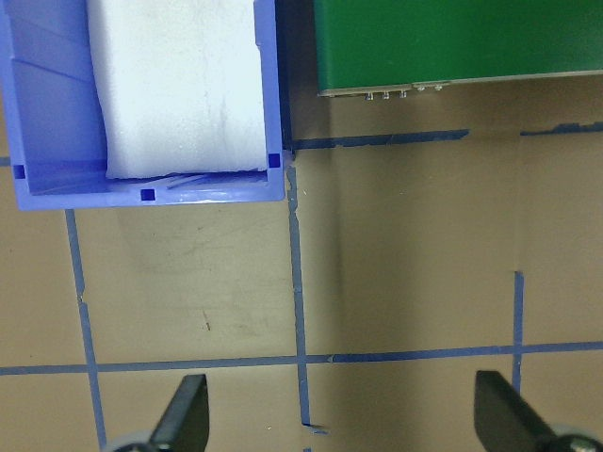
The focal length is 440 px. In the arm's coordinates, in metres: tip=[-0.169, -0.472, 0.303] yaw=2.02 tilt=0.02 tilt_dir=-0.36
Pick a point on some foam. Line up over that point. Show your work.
Foam: at (176, 61)
Going straight down, the gripper lands at: (321, 244)
Gap right in the picture ≈ -0.132 m
Gap up in the picture ≈ 0.184 m
Picture right, in the arm's axes = (cos(yaw), sin(yaw)) = (cos(2.02), sin(2.02)) = (-0.434, 0.901)
Picture up, in the arm's axes = (-sin(yaw), cos(yaw)) = (-0.901, -0.434)
Move = gap right × picture right + gap up × picture up = -0.132 × (-0.434, 0.901) + 0.184 × (-0.901, -0.434) = (-0.108, -0.199) m
New position = tip + move = (-0.169, -0.472) + (-0.108, -0.199) = (-0.277, -0.671) m
Distance to move = √((-0.108)² + (-0.199)²) = 0.226 m
Lined up before moving (within 0.02 m)? 0.226 ≥ 0.02, so no
